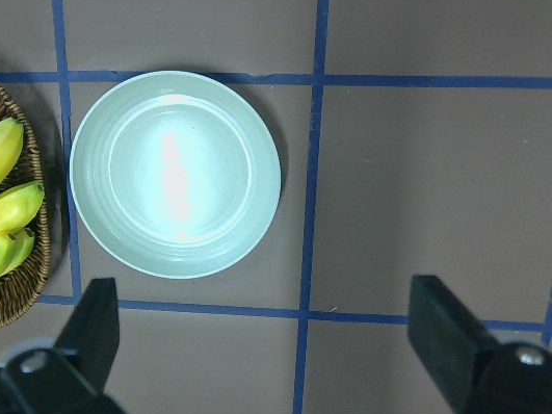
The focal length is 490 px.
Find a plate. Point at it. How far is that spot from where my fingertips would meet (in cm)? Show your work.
Where the fingertips would meet: pixel (262, 287), depth ≈ 15.9 cm
Plate: pixel (176, 175), depth ≈ 46.7 cm
Forward = object depth − fingertip depth = 46.7 − 15.9 = 30.8 cm
Right of the fingertips ≈ -6.1 cm
Down from the fingertips ≈ -3.3 cm
Straight-line distance = √(forward² + right² + down²) = √(30.8² + (-6.1)² + (-3.3)²) = 31.6 cm
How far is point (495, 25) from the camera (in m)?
0.41
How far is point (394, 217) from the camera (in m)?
0.46
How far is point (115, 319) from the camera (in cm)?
14.2
